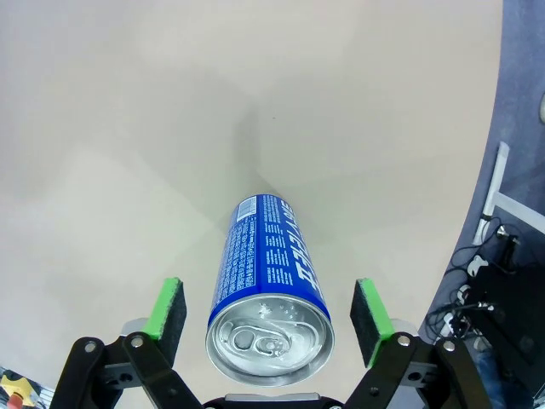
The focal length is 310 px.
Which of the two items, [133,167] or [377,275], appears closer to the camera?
[133,167]

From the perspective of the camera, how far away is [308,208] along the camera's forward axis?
239 mm

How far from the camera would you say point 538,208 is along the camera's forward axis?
4.146 ft

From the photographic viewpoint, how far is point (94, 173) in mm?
219

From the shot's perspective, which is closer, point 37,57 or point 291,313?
point 291,313

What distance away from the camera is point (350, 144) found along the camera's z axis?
224 millimetres

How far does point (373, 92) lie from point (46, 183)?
28.4 centimetres

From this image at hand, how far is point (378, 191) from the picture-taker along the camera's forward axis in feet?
0.780

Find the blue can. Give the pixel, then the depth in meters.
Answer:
[266, 256], 0.136 meters

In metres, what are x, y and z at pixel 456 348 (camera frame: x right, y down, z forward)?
(0.061, 0.047, 0.083)

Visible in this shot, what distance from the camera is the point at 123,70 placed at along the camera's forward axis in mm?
195

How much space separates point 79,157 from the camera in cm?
21.4

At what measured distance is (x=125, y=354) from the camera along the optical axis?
8.4cm

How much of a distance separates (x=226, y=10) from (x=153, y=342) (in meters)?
0.211

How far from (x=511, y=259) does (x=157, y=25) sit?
1681mm

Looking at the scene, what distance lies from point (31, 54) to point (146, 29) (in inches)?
4.54

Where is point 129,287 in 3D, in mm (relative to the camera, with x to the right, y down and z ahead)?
(-133, 71, 255)

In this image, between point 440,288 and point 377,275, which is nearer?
point 377,275
